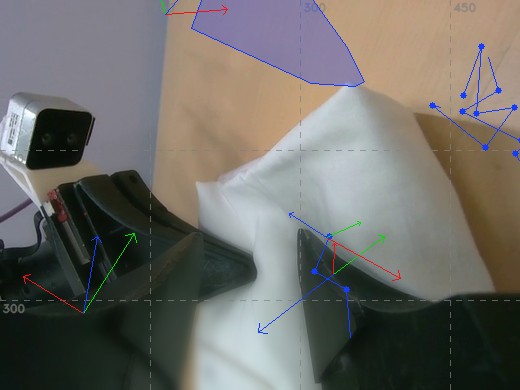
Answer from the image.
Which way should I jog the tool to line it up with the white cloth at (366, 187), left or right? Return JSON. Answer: {"result": "right"}
